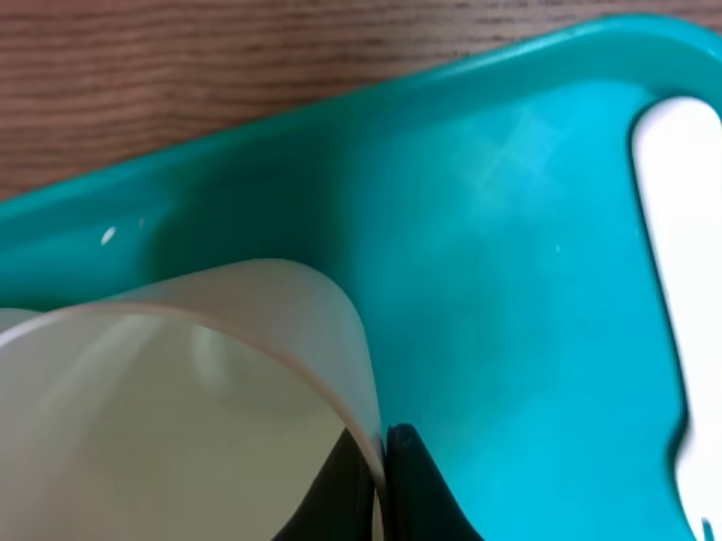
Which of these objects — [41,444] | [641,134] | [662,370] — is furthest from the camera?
[662,370]

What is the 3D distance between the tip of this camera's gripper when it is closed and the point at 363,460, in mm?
21

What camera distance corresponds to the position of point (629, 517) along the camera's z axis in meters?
0.17

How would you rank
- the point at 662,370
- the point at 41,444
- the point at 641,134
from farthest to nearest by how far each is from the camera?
the point at 662,370
the point at 641,134
the point at 41,444

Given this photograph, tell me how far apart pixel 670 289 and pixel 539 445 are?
6.8 centimetres

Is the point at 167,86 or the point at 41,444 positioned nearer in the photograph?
the point at 41,444

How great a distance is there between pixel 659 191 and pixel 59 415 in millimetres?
162

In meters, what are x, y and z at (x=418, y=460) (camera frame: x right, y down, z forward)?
(0.009, 0.029, 0.075)

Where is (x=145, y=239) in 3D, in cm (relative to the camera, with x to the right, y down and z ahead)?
(-7.0, -1.0, 16.1)

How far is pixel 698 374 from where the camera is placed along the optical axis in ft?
0.49

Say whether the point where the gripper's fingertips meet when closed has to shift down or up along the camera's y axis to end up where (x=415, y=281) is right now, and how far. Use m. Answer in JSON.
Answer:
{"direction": "up", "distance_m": 0.030}

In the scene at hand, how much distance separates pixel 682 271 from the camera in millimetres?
140

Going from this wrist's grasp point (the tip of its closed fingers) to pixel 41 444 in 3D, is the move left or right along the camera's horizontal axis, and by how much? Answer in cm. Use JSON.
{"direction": "left", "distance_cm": 7.0}

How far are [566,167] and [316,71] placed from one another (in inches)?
3.15

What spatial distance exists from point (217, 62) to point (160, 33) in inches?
0.74

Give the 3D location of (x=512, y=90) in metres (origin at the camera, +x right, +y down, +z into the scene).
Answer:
(0.043, -0.050, 0.135)

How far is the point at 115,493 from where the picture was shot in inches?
4.71

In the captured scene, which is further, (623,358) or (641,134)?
(623,358)

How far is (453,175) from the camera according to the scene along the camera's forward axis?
0.15 metres

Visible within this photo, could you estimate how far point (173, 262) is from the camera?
0.532 ft

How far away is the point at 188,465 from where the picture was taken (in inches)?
5.36

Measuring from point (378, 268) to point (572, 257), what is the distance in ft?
0.20

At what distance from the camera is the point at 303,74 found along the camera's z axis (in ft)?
0.48

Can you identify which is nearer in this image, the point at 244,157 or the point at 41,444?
the point at 41,444

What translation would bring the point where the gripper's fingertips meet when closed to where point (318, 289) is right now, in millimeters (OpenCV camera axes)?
(-16, -28, 53)

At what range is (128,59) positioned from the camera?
150 mm

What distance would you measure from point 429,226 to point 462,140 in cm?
2.8
